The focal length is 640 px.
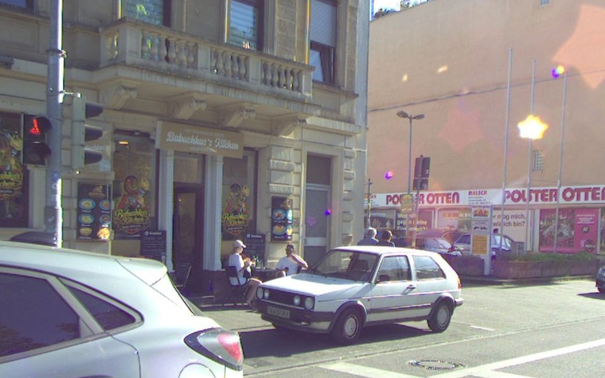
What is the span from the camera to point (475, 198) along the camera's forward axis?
45.0 metres

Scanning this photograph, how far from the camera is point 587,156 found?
39120 millimetres

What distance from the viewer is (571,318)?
13.9 m

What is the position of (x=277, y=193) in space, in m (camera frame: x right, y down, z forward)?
(-0.57, 0.11, 14.04)

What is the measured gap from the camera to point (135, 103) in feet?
38.6

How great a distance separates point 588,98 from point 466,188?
31.5ft

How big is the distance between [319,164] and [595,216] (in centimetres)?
2813

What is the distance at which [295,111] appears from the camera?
1358 cm

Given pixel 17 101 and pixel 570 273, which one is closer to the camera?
pixel 17 101

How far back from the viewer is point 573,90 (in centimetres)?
4005

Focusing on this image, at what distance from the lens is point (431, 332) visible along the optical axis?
10.8 metres

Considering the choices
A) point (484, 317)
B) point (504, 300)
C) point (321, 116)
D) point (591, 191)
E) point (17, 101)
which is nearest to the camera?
point (17, 101)

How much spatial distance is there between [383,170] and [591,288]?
3164 centimetres

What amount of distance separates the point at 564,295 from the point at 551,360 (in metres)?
10.3

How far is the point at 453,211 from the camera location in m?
46.0

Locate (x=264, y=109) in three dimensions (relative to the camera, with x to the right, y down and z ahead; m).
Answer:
(-0.83, -1.61, 13.69)

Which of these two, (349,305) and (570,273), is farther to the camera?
(570,273)

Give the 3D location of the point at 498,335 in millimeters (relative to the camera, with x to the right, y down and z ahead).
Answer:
(3333, 2410, 11047)

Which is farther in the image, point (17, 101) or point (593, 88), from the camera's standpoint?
point (593, 88)

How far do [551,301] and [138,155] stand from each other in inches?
433

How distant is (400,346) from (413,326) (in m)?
1.61

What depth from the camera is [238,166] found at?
1592 centimetres

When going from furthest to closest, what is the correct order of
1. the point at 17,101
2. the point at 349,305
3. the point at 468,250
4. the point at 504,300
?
the point at 468,250 > the point at 504,300 > the point at 17,101 > the point at 349,305
